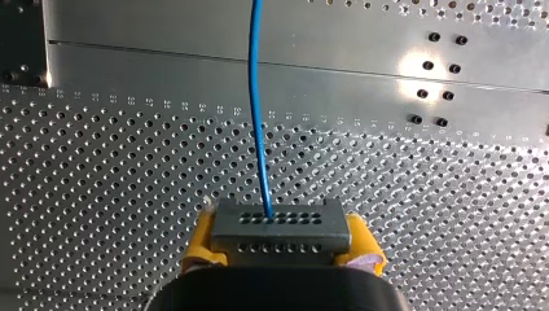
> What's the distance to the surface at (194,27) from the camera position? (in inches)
Its depth is about 16.5 inches.
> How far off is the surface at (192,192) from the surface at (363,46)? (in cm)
My estimate is 26.1 centimeters.
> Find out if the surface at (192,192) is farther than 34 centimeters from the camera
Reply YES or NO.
YES
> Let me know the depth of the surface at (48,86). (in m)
About 0.433 meters.
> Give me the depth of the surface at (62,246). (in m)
Its depth is about 0.501 meters.
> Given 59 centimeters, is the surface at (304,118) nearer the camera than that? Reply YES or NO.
YES
